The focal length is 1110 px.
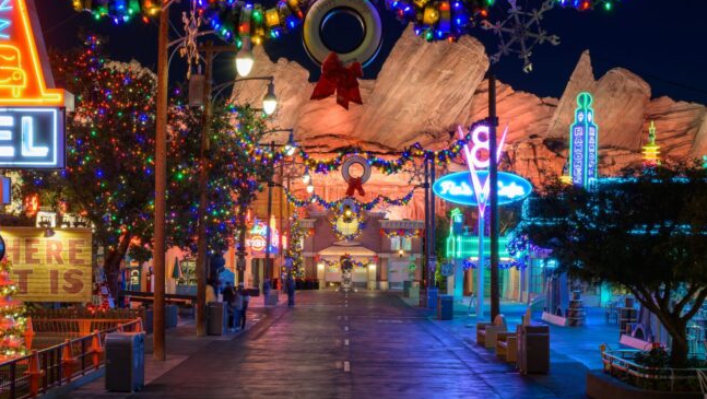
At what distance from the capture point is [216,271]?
141 ft

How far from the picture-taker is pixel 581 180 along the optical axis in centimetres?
5238

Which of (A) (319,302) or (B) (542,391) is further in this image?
(A) (319,302)

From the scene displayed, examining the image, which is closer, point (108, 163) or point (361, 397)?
point (361, 397)

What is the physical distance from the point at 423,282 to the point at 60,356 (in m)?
55.1

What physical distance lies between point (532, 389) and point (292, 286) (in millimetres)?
39295

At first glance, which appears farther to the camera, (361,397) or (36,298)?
(36,298)

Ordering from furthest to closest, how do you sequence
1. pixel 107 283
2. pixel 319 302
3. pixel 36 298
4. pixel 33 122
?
pixel 319 302 → pixel 107 283 → pixel 36 298 → pixel 33 122

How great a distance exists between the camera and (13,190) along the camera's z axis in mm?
42620

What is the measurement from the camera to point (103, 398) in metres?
19.9

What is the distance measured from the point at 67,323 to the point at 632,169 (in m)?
20.1

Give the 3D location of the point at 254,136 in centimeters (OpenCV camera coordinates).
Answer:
(-472, -301, 5236)

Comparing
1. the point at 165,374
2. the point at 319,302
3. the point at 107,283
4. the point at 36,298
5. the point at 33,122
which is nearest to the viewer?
the point at 33,122

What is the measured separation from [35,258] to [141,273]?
3014 cm

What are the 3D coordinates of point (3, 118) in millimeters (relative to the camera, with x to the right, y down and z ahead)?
(-6528, -1512, 20381)

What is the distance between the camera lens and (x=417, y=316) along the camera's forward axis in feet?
170

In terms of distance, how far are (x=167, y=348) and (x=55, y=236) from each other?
6.49 metres

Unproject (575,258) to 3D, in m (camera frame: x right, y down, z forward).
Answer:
(4.06, 1.08, 20.56)

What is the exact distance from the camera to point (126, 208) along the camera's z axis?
1607 inches

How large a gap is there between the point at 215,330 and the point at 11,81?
1682 cm

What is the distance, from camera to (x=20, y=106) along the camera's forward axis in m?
20.4

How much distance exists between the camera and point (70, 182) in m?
40.0

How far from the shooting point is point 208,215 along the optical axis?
149 feet
